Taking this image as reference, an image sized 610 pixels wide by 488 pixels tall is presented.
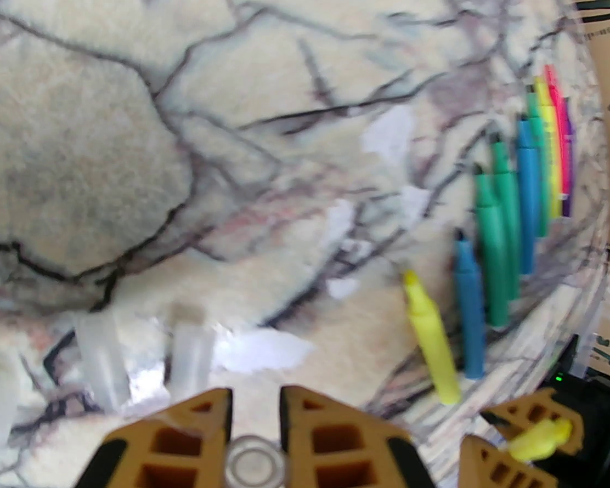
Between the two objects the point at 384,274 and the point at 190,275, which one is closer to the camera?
the point at 190,275

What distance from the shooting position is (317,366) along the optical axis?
0.547 feet

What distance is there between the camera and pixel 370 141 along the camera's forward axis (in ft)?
0.52

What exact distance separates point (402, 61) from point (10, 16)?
0.580ft

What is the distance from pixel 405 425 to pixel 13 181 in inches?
9.92

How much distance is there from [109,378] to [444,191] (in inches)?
7.26

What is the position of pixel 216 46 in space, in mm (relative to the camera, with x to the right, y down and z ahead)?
(-31, -73, 119)

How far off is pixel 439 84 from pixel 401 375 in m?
0.16

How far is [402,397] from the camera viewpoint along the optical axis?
20.5 cm

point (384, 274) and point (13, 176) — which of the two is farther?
point (384, 274)

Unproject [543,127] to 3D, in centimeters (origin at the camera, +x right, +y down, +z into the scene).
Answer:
(19.0, -8.4, 22.3)

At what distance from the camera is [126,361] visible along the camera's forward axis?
0.405 ft

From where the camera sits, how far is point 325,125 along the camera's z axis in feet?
0.48

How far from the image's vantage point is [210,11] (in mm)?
114

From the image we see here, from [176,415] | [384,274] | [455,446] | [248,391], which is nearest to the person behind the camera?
[176,415]

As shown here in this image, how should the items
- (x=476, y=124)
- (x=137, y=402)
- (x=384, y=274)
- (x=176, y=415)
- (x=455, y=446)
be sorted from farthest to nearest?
1. (x=455, y=446)
2. (x=476, y=124)
3. (x=384, y=274)
4. (x=137, y=402)
5. (x=176, y=415)

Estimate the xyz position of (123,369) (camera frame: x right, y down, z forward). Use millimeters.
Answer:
(-68, 50, 123)

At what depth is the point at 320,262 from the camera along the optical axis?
156 mm

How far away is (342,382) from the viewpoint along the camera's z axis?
0.18 meters

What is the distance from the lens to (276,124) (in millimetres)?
136

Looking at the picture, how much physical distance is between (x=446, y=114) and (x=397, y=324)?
4.56 inches

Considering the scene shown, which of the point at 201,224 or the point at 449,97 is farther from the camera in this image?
the point at 449,97

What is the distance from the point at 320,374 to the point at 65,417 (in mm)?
119
